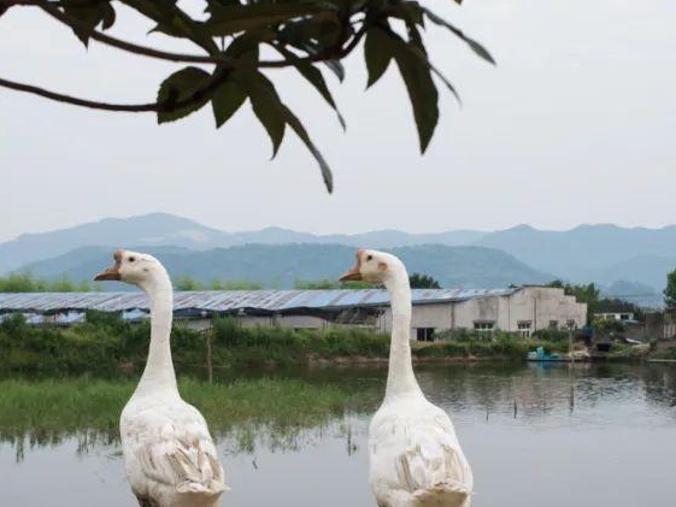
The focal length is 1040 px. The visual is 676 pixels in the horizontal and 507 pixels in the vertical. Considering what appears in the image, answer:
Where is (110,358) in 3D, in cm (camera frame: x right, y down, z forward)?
(-722, 332, 3305)

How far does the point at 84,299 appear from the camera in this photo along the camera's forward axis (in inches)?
1905

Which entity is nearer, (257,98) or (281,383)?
(257,98)

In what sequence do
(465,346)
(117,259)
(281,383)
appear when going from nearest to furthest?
(117,259)
(281,383)
(465,346)

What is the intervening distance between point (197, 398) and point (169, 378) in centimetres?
1482

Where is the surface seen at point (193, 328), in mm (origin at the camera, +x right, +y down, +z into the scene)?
(-5077, 2617, 36615)

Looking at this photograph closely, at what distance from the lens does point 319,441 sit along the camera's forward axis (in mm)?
17066

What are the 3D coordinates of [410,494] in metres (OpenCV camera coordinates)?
(0.32, 1.06, 4.64)

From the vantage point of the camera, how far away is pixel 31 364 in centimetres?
3197

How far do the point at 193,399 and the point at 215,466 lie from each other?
15.1m

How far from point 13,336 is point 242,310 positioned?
11201 mm

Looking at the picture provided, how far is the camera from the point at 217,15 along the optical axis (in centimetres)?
164

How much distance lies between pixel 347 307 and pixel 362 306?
0.60 m

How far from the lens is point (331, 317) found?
4304 centimetres

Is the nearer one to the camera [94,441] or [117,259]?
[117,259]

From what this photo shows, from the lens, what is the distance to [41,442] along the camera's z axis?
16214 millimetres

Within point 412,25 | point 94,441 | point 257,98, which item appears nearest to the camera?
point 412,25

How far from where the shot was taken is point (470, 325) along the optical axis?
148 feet

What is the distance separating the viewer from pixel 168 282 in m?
5.71

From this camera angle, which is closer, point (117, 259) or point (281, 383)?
point (117, 259)

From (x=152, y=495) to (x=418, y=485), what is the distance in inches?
49.4

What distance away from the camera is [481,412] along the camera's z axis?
73.2 ft

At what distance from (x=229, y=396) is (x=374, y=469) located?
1599 cm
